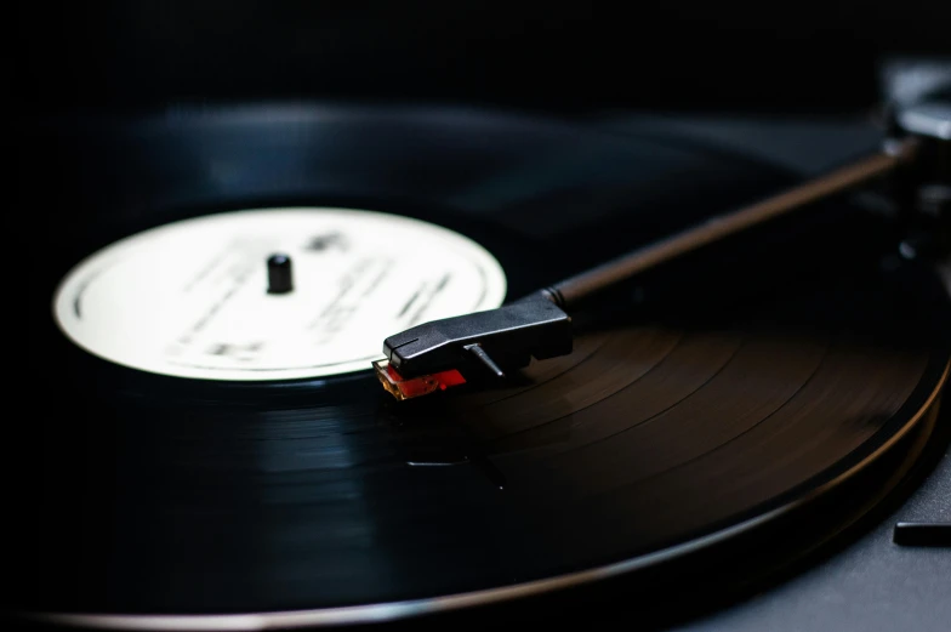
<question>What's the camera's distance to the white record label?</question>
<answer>about 0.380 metres</answer>
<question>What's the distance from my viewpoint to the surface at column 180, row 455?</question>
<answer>about 0.315 metres</answer>
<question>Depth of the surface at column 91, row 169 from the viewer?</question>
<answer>about 0.466 metres</answer>
